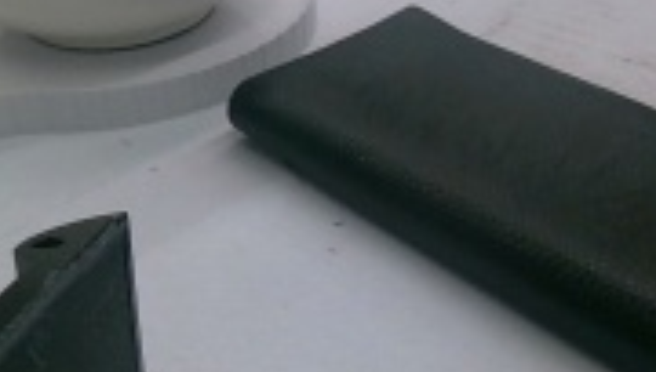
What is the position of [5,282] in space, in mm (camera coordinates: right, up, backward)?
(-88, -27, -218)

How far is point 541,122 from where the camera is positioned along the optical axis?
0.803 ft

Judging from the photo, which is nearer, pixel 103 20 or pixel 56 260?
pixel 56 260

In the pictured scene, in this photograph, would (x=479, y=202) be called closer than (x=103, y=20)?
Yes

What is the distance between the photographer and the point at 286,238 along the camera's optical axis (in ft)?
0.761

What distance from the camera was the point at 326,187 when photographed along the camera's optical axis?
0.243 metres

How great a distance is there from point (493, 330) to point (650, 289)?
0.132 ft

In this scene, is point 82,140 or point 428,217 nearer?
point 428,217

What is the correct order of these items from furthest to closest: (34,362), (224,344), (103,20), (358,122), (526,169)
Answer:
1. (103,20)
2. (358,122)
3. (526,169)
4. (224,344)
5. (34,362)

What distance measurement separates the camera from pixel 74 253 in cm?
9.3

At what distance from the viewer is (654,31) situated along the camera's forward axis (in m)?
0.343

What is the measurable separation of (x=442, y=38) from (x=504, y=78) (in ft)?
0.109

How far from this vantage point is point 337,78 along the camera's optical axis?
0.872ft

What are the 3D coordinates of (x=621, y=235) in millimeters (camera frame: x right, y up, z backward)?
(76, -13, -200)

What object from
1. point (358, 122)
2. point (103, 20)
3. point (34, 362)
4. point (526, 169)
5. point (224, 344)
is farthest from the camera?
point (103, 20)

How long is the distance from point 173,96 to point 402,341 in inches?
5.22

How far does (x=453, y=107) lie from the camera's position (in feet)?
0.825

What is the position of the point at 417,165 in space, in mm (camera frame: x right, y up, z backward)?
(26, 5, -226)

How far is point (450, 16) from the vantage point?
1.165 feet

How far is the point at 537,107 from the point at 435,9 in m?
0.123

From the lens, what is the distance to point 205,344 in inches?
7.76

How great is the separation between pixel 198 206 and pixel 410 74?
83 millimetres

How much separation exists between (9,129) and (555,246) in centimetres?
18.7
